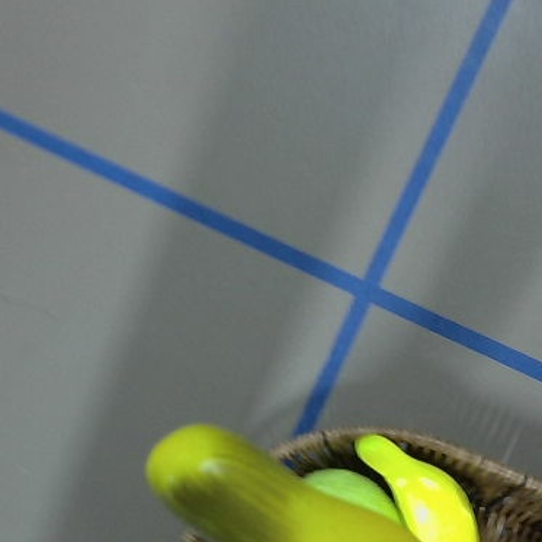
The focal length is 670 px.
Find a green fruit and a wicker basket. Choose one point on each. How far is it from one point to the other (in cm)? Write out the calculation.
Green fruit: pixel (343, 484), depth ~ 34.5 cm
Wicker basket: pixel (523, 510), depth ~ 35.7 cm
Gap in the image plane ~ 9.8 cm
Depth gap = 35.7 - 34.5 = 1.2 cm
Total distance = sqrt(gap in the image plane**2 + depth gap**2) = sqrt(9.8**2 + 1.2**2) = 9.9 cm
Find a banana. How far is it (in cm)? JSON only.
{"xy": [436, 510], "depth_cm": 33.2}
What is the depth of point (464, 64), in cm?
35.7
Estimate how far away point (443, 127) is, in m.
0.362
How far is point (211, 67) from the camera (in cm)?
37.0
